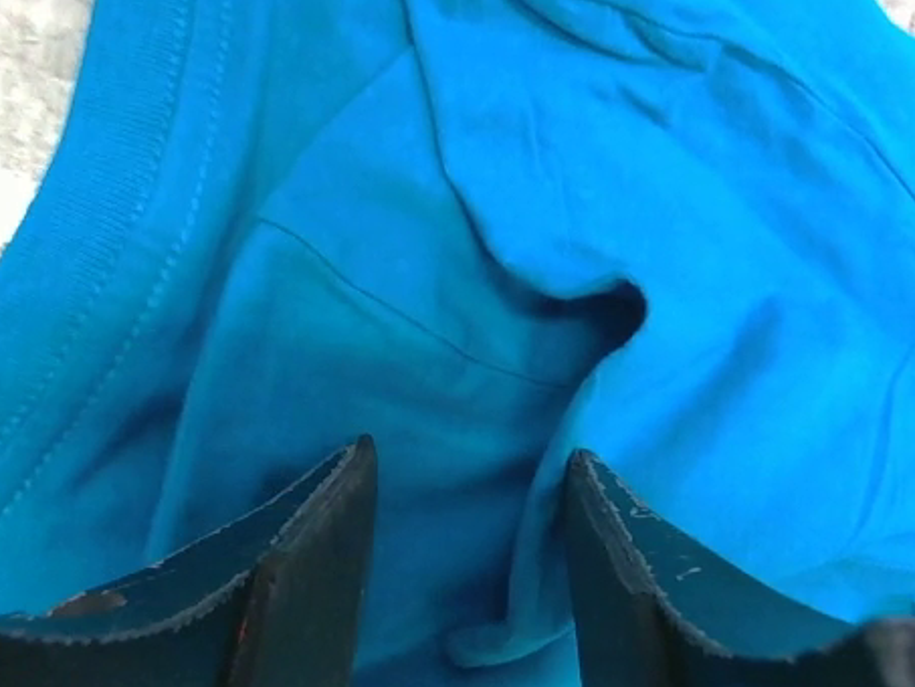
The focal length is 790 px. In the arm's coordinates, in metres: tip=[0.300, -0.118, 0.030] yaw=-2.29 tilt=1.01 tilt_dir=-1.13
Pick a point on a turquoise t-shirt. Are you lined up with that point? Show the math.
Turquoise t-shirt: at (495, 176)
Going straight down, the gripper lands at: (445, 458)
Gap right in the picture ~ 0.010 m
Gap up in the picture ~ 0.057 m
Picture right, in the arm's axes = (cos(yaw), sin(yaw)) = (cos(-2.29), sin(-2.29)) = (-0.659, -0.752)
Picture up, in the arm's axes = (-sin(yaw), cos(yaw)) = (0.752, -0.659)
Move = gap right * picture right + gap up * picture up = 0.010 * (-0.659, -0.752) + 0.057 * (0.752, -0.659) = (0.036, -0.045) m
Target = tip + move = (0.300, -0.118) + (0.036, -0.045) = (0.336, -0.163) m
Length of the move = sqrt(0.036**2 + (-0.045)**2) = 0.058 m
Lined up (within 0.02 m)? 0.058 >= 0.02, so no
